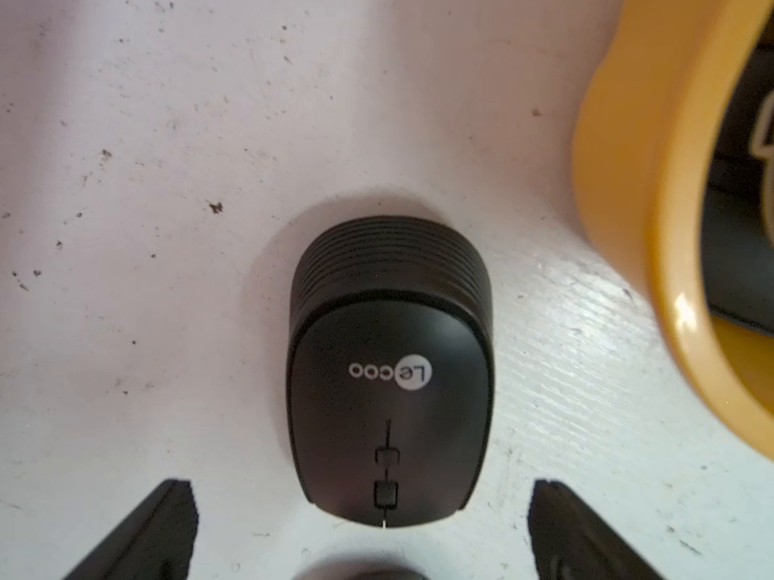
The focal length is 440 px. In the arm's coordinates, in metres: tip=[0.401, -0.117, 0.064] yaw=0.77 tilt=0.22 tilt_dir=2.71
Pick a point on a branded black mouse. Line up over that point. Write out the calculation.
Branded black mouse: pixel (392, 376)
Spot straight below the gripper: (365, 431)
Gap right in the image ~ 0.006 m
Gap up in the image ~ 0.018 m
Image right, in the arm's axes = (cos(yaw), sin(yaw)) = (cos(0.77), sin(0.77)) = (0.718, 0.696)
Image up, in the arm's axes = (-sin(yaw), cos(yaw)) = (-0.696, 0.718)
Move = gap right * image right + gap up * image up = 0.006 * (0.718, 0.696) + 0.018 * (-0.696, 0.718) = (-0.008, 0.017) m
Goal = tip + move = (0.401, -0.117) + (-0.008, 0.017) = (0.393, -0.100) m
Distance to move = sqrt((-0.008)**2 + 0.017**2) = 0.019 m
Lined up before the move (within 0.02 m)? 0.019 < 0.02, so yes
